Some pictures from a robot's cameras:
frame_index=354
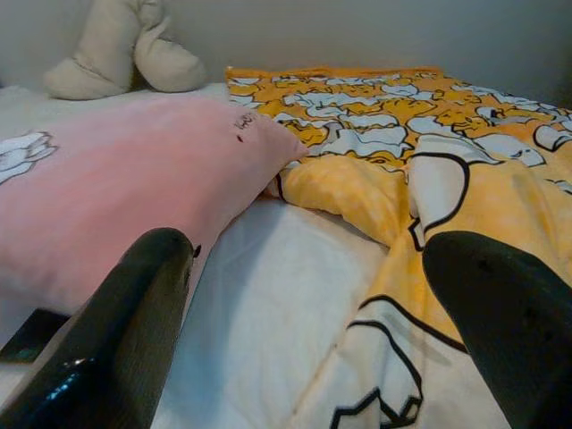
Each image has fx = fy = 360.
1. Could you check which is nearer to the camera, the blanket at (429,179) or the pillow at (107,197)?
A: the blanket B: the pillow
B
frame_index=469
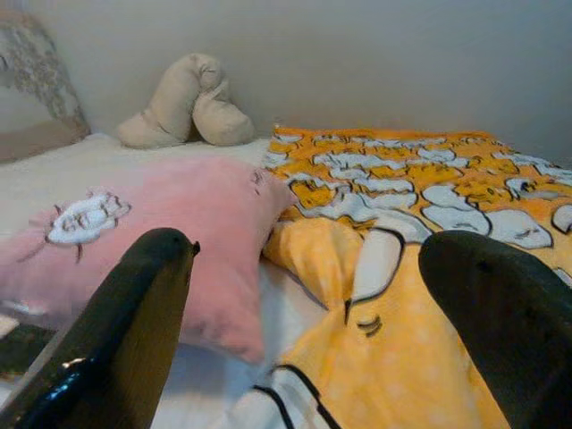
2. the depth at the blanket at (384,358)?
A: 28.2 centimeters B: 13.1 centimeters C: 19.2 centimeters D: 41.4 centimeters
A
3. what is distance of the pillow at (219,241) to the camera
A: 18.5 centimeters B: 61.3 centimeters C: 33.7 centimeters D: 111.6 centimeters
C
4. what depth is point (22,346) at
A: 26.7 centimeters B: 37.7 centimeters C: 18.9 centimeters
B
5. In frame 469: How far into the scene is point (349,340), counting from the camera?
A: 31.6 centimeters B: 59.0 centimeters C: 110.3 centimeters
A
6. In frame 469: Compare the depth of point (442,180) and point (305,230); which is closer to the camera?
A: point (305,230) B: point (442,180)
A
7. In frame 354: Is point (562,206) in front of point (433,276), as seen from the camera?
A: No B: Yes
A
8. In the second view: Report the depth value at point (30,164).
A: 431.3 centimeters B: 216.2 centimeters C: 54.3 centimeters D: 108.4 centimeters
D
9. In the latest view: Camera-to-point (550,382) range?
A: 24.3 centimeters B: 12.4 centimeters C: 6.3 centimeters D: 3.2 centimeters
C
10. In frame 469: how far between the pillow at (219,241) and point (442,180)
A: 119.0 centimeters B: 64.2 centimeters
B
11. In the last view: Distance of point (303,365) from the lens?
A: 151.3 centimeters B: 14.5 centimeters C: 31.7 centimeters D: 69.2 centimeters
C
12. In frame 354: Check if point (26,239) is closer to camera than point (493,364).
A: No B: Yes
A
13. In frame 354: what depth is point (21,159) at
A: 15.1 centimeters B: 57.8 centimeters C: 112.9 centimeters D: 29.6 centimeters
D
